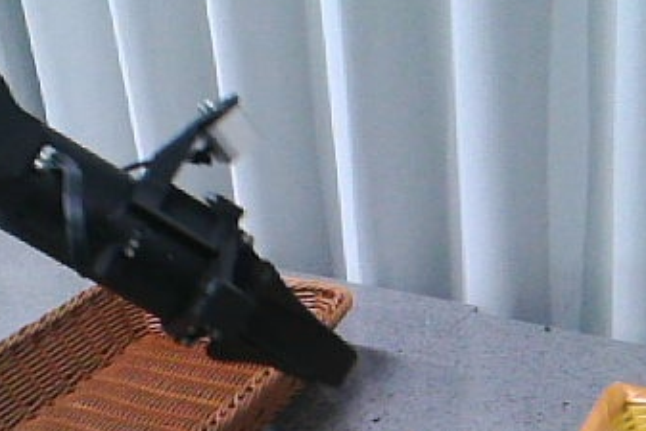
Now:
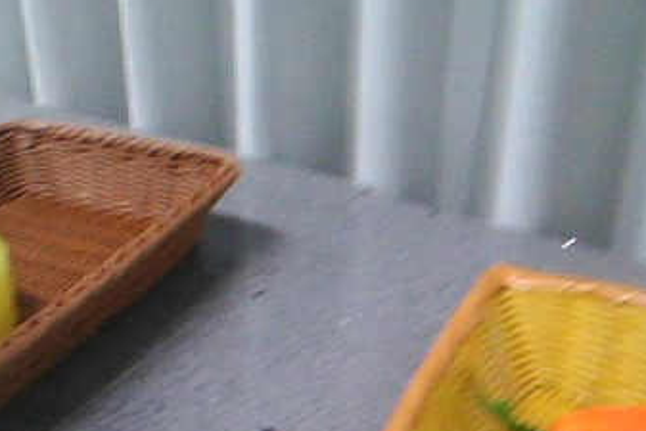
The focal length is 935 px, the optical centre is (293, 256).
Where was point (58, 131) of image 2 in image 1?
hidden
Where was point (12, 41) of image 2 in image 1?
hidden
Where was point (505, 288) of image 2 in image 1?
[628, 404]
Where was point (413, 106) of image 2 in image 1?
[516, 226]
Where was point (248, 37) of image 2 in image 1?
[351, 171]
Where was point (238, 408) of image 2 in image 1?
out of view
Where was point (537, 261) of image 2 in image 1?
out of view
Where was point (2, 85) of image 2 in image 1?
hidden
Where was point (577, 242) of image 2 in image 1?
out of view
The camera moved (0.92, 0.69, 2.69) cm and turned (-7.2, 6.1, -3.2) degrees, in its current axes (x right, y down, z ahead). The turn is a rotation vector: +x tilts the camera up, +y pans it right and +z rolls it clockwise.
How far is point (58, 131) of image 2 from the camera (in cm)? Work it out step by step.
Same point in image 1: hidden, so can't triangulate
Depth ~ 77.1 cm
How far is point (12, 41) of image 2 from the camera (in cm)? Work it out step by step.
Same point in image 1: hidden, so can't triangulate
Depth ~ 103.1 cm
